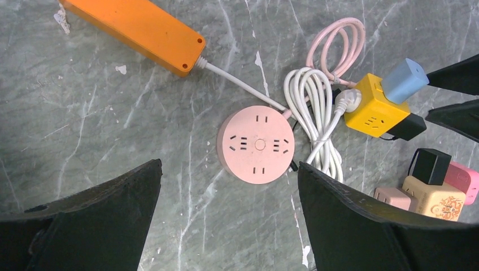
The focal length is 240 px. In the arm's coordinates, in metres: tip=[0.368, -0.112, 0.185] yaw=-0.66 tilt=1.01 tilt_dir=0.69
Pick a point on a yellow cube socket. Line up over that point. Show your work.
Yellow cube socket: pixel (378, 114)
Going straight down, the gripper lands at: (189, 160)
Error right in the picture ≈ 0.242 m
Error up in the picture ≈ 0.065 m
Picture right, in the arm's axes = (cos(yaw), sin(yaw)) = (cos(-0.66), sin(-0.66)) = (0.790, -0.613)
Picture up, in the arm's axes = (-sin(yaw), cos(yaw)) = (0.613, 0.790)
Move = error right × picture right + error up × picture up = 0.242 × (0.790, -0.613) + 0.065 × (0.613, 0.790) = (0.231, -0.097) m
Goal = tip + move = (0.368, -0.112) + (0.231, -0.097) = (0.599, -0.209) m
Distance to move = √(0.231² + (-0.097)²) = 0.251 m
Lined up to begin with (within 0.02 m)? 0.251 ≥ 0.02, so no
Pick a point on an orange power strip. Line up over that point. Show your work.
Orange power strip: pixel (132, 20)
Going straight down, the gripper lands at: (189, 160)
Error right in the picture ≈ -0.071 m
Error up in the picture ≈ 0.151 m
Picture right, in the arm's axes = (cos(yaw), sin(yaw)) = (cos(-0.66), sin(-0.66)) = (0.790, -0.613)
Picture up, in the arm's axes = (-sin(yaw), cos(yaw)) = (0.613, 0.790)
Move = error right × picture right + error up × picture up = -0.071 × (0.790, -0.613) + 0.151 × (0.613, 0.790) = (0.036, 0.163) m
Goal = tip + move = (0.368, -0.112) + (0.036, 0.163) = (0.404, 0.051) m
Distance to move = √(0.036² + 0.163²) = 0.167 m
Lined up to begin with (within 0.02 m)? 0.167 ≥ 0.02, so no
